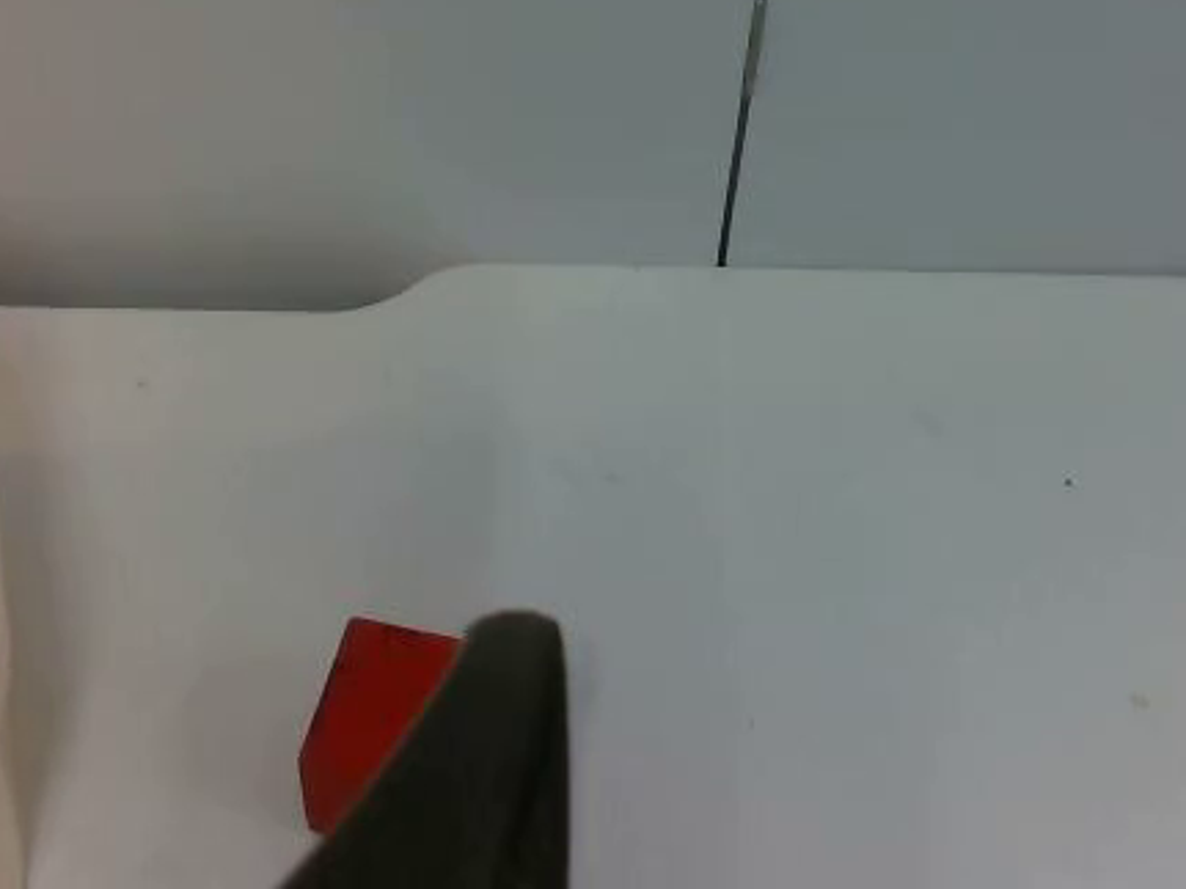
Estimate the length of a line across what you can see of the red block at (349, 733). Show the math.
Actual size ~ 6.4 cm
Opposite edges: (305, 813), (408, 628)
Apparent size = sqrt((408 - 305)**2 + (813 - 628)**2) = 212 px
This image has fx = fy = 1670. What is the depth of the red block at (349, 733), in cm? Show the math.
Depth = focal length * actual size / apparent size = 1670 * 6.4 / 212 = 50.4 cm
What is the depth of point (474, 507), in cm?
62.9
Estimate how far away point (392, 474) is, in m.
0.638
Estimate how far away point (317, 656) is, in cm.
58.0
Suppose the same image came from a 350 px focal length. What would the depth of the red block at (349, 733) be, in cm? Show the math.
Depth = focal length * actual size / apparent size = 350 * 6.4 / 212 = 10.6 cm
